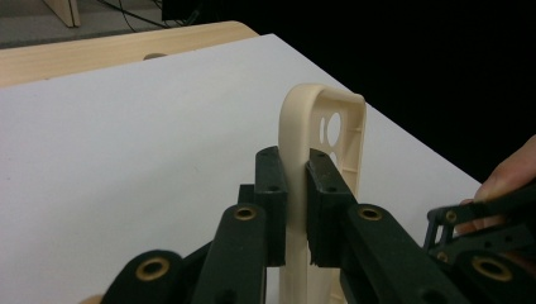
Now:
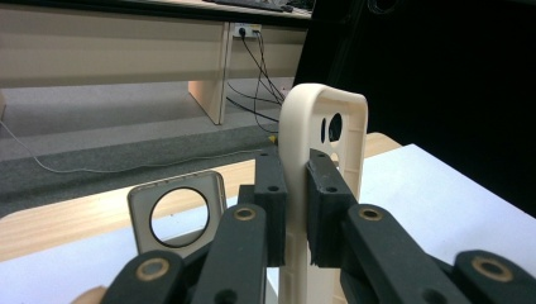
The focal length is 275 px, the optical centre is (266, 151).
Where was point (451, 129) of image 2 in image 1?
[334, 26]
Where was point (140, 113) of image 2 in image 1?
out of view
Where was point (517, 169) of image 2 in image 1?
[386, 67]
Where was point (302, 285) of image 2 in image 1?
moved
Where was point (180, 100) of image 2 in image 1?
out of view
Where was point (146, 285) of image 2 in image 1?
on the gripper
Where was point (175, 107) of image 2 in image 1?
out of view
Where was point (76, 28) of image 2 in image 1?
out of view
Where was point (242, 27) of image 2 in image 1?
out of view
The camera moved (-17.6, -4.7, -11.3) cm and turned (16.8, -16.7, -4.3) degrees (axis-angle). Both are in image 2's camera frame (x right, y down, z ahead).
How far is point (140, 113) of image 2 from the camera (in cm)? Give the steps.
Match in image 1: out of view, so can't triangulate
Estimated depth ≈ 185.3 cm
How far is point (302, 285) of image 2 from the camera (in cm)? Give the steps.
Match in image 1: it moved, so can't triangulate
Estimated depth ≈ 10.2 cm
